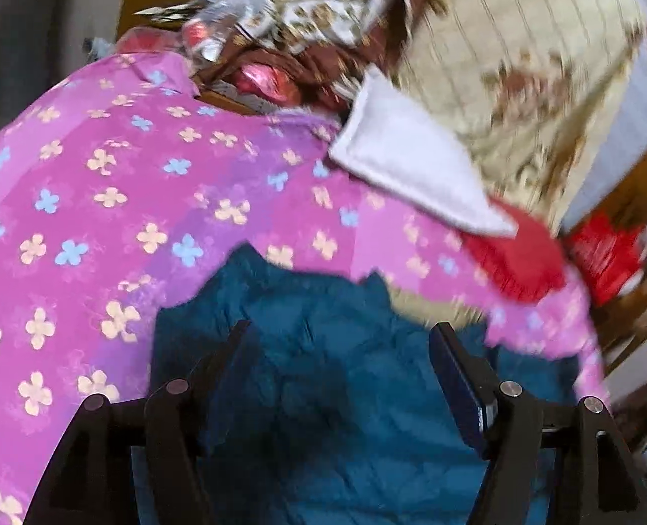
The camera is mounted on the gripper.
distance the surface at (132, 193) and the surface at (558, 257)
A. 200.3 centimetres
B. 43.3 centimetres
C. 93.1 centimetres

C.

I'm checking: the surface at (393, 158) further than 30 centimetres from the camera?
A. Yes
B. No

A.

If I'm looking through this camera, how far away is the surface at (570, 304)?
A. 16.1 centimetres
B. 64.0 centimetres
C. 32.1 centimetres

B.

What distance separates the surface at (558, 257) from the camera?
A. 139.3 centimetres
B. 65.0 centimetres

B.

